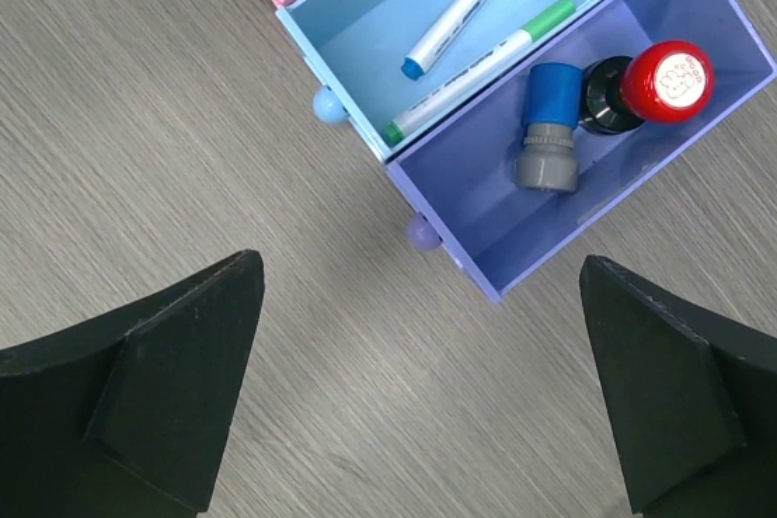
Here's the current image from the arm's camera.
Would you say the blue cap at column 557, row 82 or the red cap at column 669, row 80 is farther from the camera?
blue cap

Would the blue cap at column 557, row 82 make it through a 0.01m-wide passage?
No

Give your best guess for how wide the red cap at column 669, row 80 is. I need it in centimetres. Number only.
3.7

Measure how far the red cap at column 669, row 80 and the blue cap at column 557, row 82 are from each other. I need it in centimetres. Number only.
5.9

